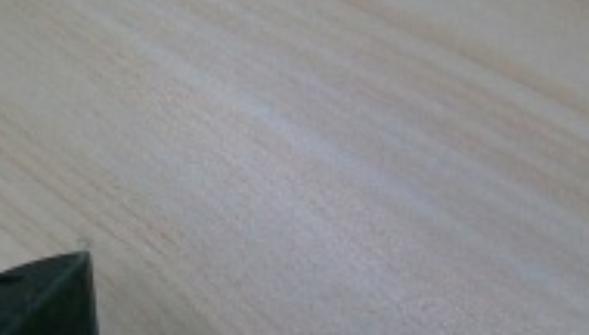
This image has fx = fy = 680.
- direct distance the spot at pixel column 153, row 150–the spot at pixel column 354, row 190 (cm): 3.6
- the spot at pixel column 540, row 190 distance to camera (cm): 11.0
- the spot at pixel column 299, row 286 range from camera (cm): 10.4
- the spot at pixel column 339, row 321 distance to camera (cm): 10.1
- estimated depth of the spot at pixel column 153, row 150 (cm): 12.0
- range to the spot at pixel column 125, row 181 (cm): 11.7
